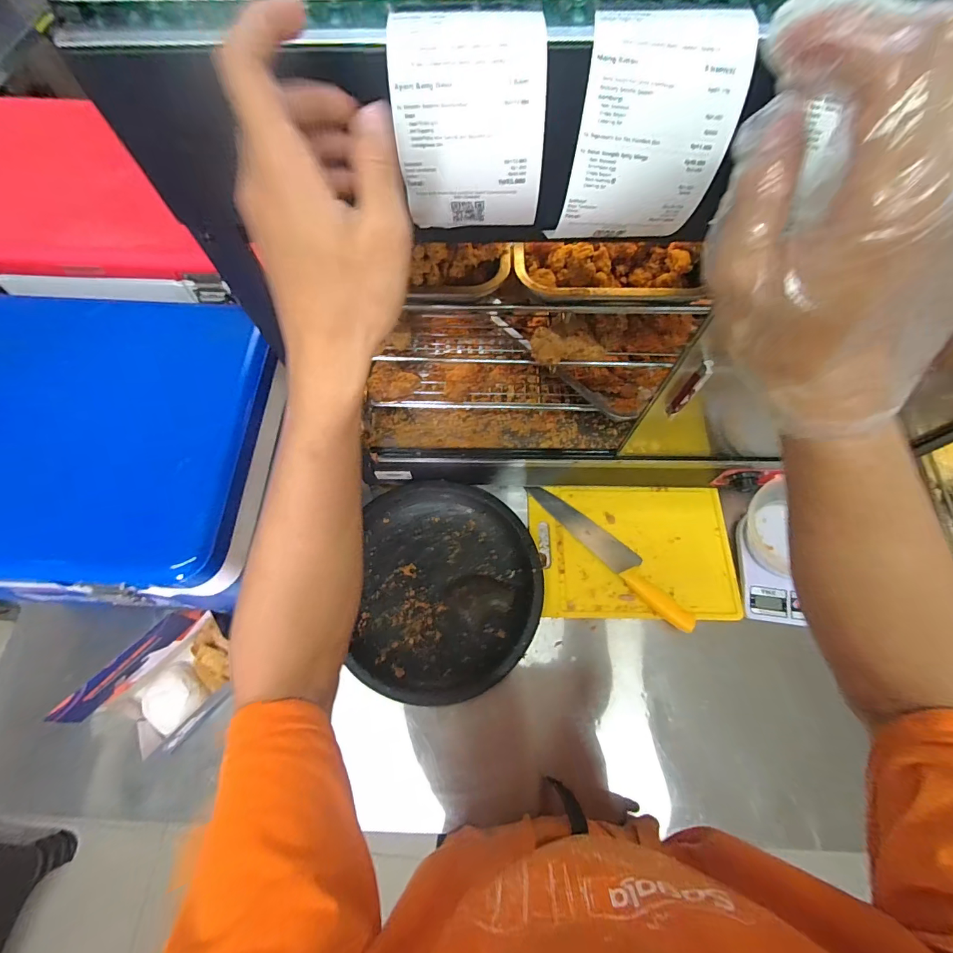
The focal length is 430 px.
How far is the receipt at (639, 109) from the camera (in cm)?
23.9
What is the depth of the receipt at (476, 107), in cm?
24.1
